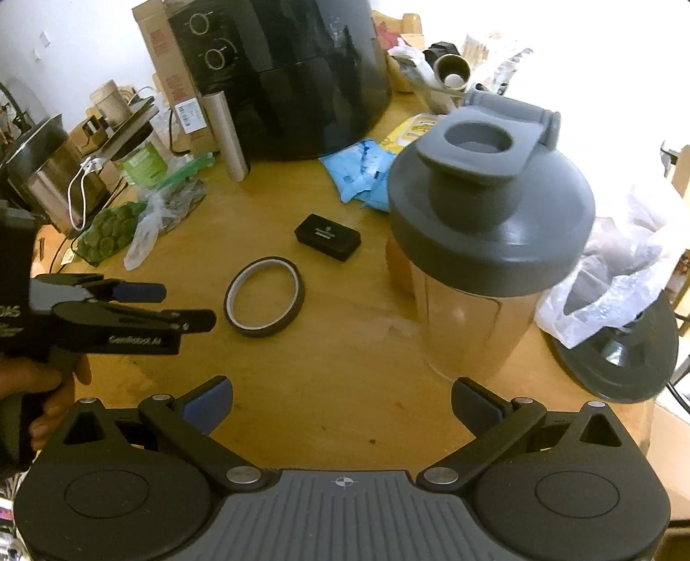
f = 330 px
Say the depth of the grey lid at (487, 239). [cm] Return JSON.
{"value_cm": 10.5}
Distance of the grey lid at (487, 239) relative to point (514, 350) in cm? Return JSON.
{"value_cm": 19.0}
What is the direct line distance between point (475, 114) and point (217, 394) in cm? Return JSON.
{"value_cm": 13.9}
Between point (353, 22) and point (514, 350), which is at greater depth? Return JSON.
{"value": "point (353, 22)"}
